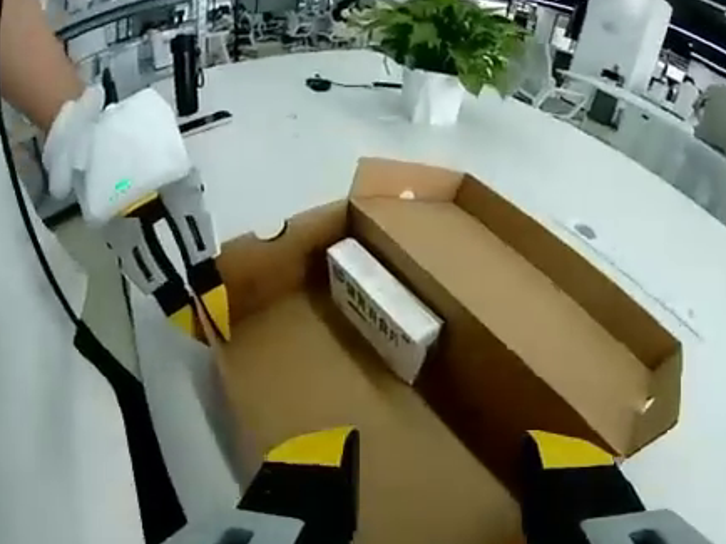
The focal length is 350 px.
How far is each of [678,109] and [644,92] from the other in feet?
1.93

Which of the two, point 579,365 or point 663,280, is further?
point 663,280

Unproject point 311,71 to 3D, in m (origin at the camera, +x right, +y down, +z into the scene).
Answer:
(-0.218, -0.740, 1.159)

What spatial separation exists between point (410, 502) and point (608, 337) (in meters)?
0.23

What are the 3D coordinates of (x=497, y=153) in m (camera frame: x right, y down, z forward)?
(0.272, -0.250, 0.667)

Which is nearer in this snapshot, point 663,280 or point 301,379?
point 301,379

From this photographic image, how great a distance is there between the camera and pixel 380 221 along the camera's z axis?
11.61 inches

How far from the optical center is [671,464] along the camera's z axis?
199 millimetres

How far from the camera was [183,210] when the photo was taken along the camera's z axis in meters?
0.23

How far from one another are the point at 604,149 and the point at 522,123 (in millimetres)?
265

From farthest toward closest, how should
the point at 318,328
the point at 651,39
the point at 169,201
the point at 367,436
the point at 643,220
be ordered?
the point at 651,39, the point at 643,220, the point at 318,328, the point at 367,436, the point at 169,201

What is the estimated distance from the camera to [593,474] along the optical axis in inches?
2.55

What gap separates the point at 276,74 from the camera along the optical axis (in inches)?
44.21

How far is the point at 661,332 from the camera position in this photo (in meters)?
0.23

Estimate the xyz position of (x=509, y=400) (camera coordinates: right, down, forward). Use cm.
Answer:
(9.6, 8.7, 21.1)

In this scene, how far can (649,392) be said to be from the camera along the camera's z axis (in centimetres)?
20.2

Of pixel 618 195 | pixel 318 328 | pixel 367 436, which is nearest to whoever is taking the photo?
pixel 367 436

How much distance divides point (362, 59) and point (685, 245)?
146.2cm

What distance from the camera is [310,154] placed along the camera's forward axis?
599 mm

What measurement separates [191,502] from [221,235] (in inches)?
12.31

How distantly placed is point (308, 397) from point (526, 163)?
0.62m

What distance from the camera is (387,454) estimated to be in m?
0.24
